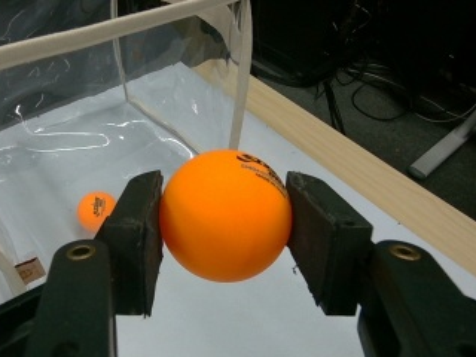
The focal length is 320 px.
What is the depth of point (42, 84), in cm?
38.3
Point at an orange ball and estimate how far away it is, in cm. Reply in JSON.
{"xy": [225, 217], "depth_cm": 7.6}
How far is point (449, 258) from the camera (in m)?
0.35
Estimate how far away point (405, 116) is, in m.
1.49
